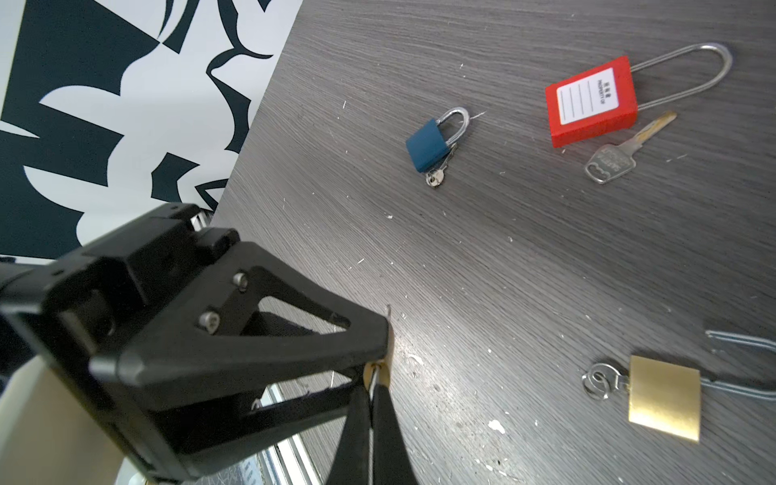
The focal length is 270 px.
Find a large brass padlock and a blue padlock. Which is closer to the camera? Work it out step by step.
Large brass padlock: pixel (664, 386), depth ≈ 14.9 cm
Blue padlock: pixel (427, 145), depth ≈ 26.2 cm
Compare the depths: 14.9 < 26.2
Closer to the camera: large brass padlock
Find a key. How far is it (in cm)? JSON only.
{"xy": [612, 162], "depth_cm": 18.3}
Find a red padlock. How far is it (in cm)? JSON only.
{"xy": [594, 106], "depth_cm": 17.9}
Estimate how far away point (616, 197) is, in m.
0.181
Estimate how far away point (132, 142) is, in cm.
50.1
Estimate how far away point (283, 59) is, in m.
0.497
